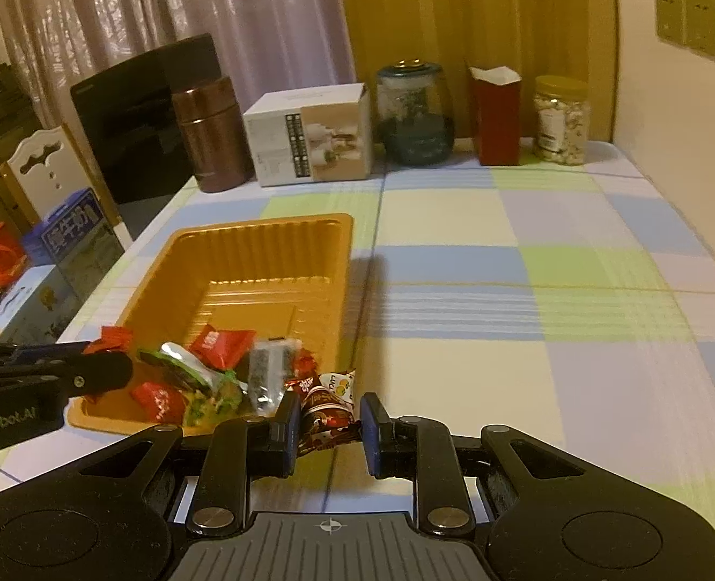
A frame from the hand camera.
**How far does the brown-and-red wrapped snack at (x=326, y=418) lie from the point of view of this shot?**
Close to 13.3 centimetres.

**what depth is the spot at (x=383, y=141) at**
Roughly 64.7 centimetres from the viewpoint.

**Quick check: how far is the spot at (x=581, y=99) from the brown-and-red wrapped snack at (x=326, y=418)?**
Close to 65.1 centimetres.

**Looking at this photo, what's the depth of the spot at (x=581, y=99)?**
The depth is 52.7 centimetres.

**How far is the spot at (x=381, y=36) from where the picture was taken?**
That's 60.7 centimetres.

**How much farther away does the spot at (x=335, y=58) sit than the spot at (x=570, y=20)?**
The spot at (x=335, y=58) is 83.2 centimetres farther back.

